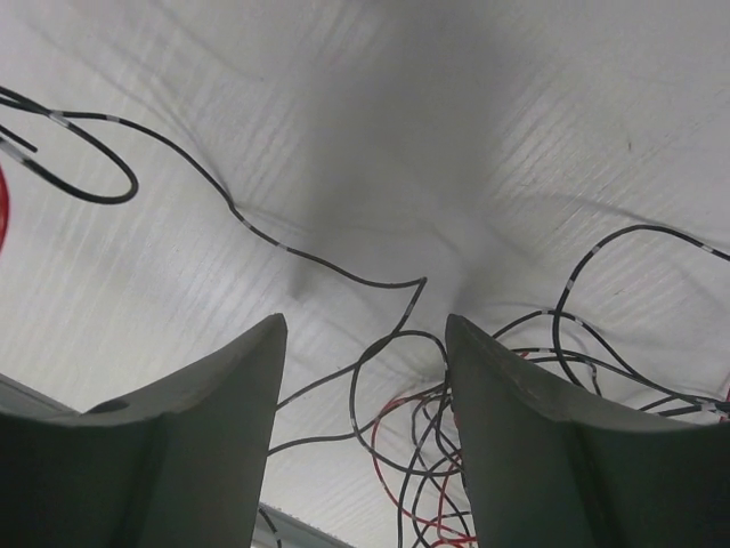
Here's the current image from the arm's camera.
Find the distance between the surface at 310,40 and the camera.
12.1 centimeters
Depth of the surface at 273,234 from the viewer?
15.2 centimeters
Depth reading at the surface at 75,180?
14.4 centimeters
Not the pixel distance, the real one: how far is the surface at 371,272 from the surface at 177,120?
7.9 centimeters
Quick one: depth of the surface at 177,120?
13.3 centimeters
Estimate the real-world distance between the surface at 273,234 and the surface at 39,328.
11.2 centimeters
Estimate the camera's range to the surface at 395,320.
16.9 centimeters
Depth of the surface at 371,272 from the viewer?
15.8 centimeters
